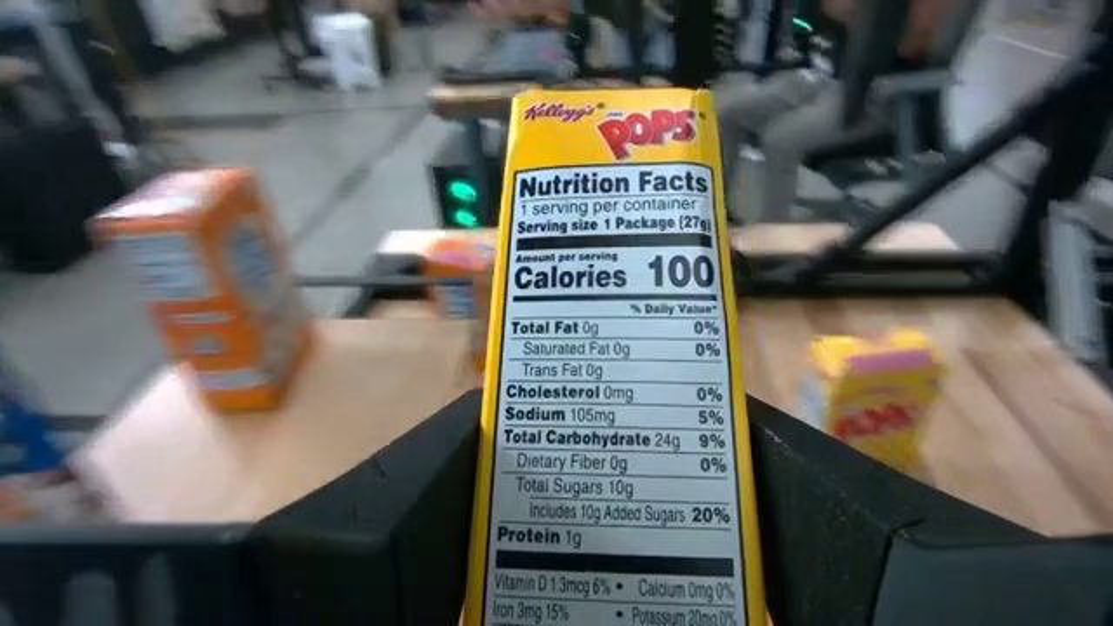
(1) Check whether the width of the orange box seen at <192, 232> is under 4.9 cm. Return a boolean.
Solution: false
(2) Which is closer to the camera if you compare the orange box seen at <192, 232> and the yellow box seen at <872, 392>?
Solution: Should be the orange box.
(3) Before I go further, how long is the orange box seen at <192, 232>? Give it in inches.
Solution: 4.9 in.
